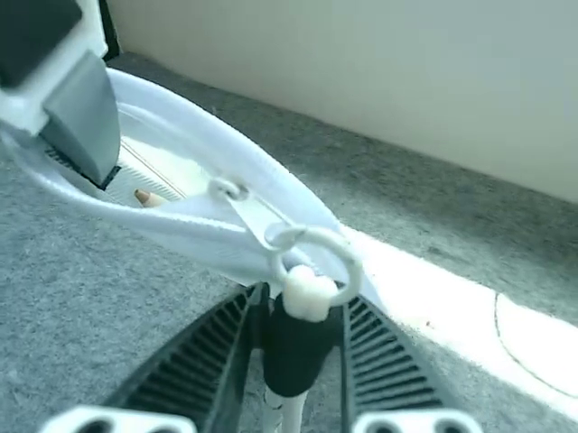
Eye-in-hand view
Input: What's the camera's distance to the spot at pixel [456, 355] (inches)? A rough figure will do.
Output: Somewhere near 11 in.
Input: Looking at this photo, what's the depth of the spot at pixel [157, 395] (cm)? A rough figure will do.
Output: The spot at pixel [157, 395] sits about 8 cm away.
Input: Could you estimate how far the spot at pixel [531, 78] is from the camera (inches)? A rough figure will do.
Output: Its depth is about 14 in.
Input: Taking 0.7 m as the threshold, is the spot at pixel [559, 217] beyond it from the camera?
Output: nope
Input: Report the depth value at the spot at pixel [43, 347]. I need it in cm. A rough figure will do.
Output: 28 cm, roughly.
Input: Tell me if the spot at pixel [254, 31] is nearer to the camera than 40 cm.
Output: nope
